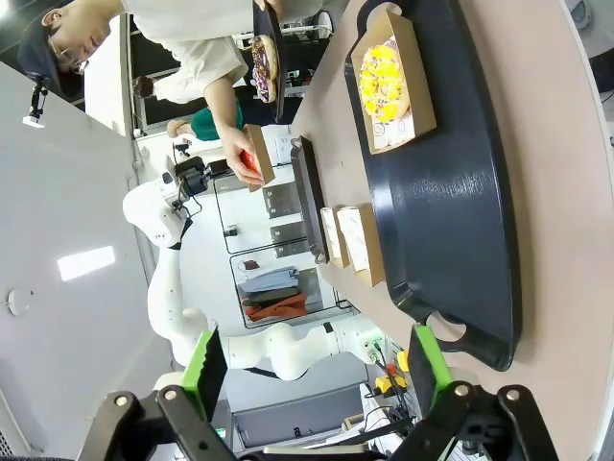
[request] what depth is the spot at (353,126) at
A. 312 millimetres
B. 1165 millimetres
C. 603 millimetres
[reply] C
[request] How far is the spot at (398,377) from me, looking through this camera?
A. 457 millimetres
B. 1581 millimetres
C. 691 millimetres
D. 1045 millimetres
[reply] D
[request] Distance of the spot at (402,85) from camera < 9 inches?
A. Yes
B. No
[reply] B
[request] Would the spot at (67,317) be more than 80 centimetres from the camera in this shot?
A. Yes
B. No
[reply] A
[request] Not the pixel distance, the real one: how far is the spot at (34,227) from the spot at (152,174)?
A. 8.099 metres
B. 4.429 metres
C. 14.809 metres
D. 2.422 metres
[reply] D
